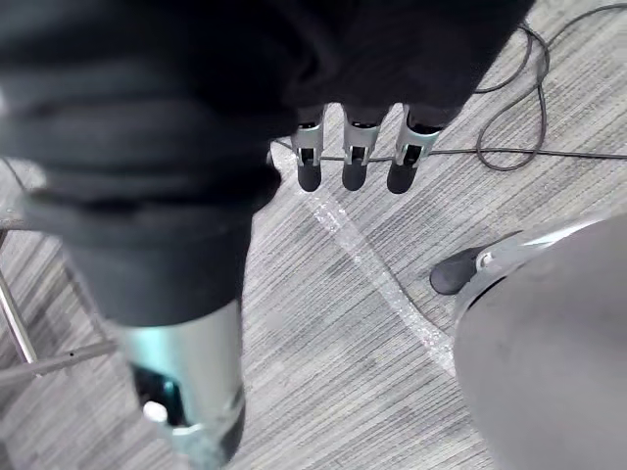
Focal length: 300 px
Question: How far away from the viewer does the spot at pixel (407,216) sit? Measure in cm.
Answer: 59.1

Question: More than 20 cm between the camera and the spot at pixel (548,219)?
Answer: yes

Question: Can you estimate how far the spot at pixel (506,86) is from the spot at pixel (407,216)? Measure in cm.
Answer: 28.8

